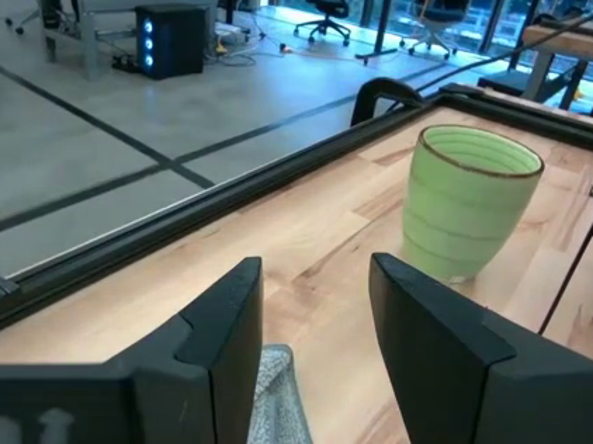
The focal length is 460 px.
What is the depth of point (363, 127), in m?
0.610
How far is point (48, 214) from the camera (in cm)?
184.0
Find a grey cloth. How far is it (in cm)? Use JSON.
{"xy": [278, 413], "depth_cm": 23.6}
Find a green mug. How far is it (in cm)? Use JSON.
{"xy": [475, 172], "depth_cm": 29.8}
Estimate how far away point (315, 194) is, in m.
0.462
